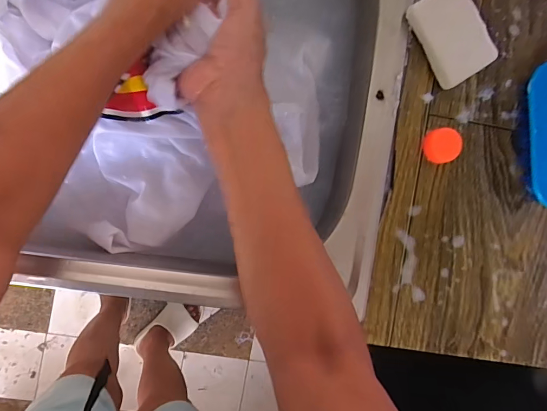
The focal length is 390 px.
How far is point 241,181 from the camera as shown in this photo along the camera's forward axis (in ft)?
1.010

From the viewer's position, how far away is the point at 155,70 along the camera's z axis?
1.049ft

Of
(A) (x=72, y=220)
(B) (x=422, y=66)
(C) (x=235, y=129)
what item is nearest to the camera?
(C) (x=235, y=129)

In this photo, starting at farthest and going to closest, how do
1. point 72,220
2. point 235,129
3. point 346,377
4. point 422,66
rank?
point 422,66, point 72,220, point 235,129, point 346,377

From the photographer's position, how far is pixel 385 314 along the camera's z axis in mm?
378

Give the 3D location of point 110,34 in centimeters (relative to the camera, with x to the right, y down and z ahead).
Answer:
(-11.4, -11.8, 26.5)

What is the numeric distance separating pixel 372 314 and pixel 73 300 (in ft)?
3.182

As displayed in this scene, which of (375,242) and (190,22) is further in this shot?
(375,242)

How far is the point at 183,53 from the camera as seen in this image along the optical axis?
0.317m

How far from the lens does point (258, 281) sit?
0.306 m

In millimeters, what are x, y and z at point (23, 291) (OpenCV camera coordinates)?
(-710, 244, 1015)

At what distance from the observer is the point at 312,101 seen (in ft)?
1.316

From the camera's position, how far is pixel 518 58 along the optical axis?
40.4cm

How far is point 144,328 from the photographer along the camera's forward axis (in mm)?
1092

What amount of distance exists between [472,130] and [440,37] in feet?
0.295

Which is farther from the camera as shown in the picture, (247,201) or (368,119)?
(368,119)

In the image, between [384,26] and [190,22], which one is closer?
[190,22]

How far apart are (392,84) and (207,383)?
1070 mm

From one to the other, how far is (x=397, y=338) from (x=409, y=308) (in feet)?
0.101

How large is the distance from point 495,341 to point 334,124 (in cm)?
26.4

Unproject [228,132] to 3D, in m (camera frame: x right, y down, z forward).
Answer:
(-0.036, -0.056, 0.305)

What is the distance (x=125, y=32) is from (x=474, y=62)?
301 millimetres

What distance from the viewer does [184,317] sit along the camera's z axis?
3.563 feet
